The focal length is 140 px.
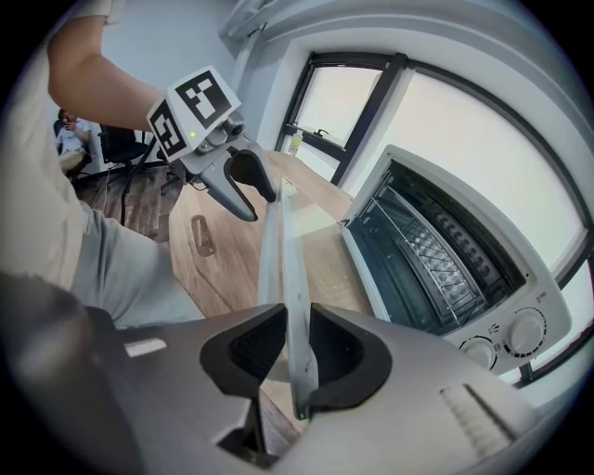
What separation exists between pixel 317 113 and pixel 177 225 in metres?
1.467

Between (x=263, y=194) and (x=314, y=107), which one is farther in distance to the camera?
(x=314, y=107)

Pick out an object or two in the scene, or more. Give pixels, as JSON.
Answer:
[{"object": "control knobs", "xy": [525, 333]}, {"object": "handle", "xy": [284, 269]}]

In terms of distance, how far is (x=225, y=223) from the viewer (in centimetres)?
28.8

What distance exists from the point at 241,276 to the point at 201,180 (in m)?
0.158

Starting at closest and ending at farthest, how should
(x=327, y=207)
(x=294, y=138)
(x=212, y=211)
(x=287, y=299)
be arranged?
(x=287, y=299) < (x=212, y=211) < (x=327, y=207) < (x=294, y=138)

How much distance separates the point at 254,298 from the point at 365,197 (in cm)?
32.9

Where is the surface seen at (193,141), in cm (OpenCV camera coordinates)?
(-10.1, -9.0, 9.9)

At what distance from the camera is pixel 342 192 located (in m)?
0.754

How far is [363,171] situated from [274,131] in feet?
3.411

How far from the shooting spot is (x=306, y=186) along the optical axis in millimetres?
608

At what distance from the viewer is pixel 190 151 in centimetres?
10.3

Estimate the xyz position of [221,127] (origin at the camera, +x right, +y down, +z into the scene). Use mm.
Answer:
(-95, -131, 131)

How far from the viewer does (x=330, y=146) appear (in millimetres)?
1047

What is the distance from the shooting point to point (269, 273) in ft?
0.480

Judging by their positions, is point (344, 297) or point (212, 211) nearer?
point (344, 297)

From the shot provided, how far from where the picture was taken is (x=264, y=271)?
0.483 feet

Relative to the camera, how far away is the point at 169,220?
0.232 meters
